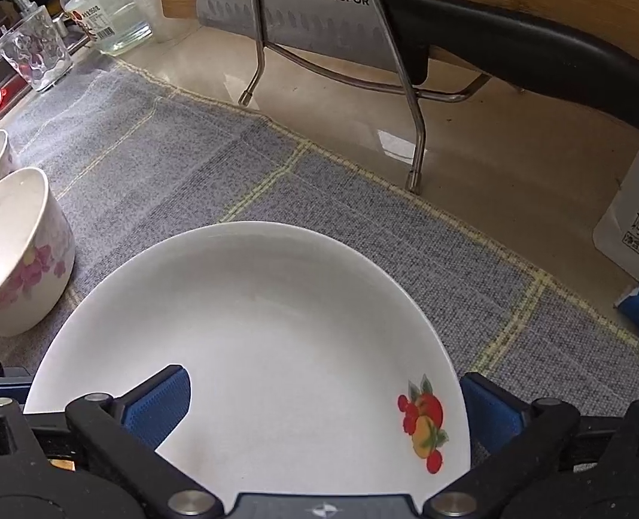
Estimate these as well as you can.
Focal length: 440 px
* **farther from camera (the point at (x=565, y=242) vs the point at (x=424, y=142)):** the point at (x=424, y=142)
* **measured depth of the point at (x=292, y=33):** 23 centimeters
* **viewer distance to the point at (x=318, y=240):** 15 centimeters
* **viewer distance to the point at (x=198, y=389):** 18 centimeters
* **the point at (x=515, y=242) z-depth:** 18 centimeters
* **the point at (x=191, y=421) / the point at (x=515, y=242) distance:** 16 centimeters
